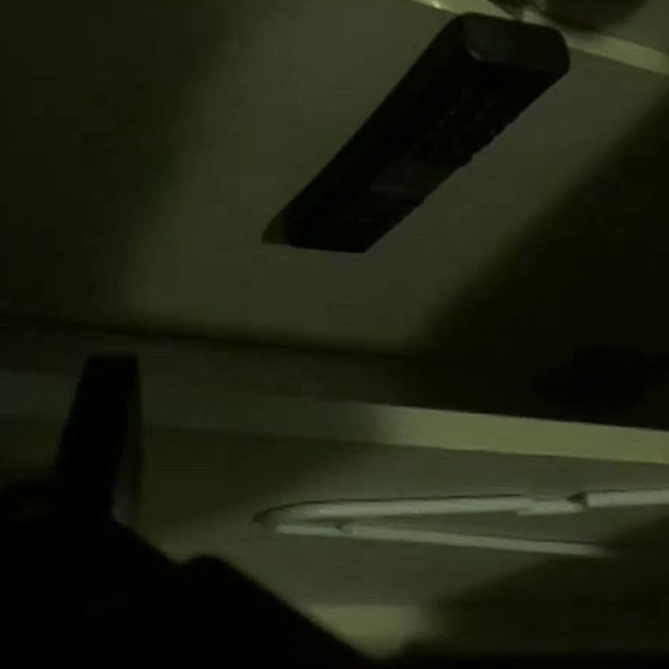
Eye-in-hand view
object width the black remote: 48 millimetres
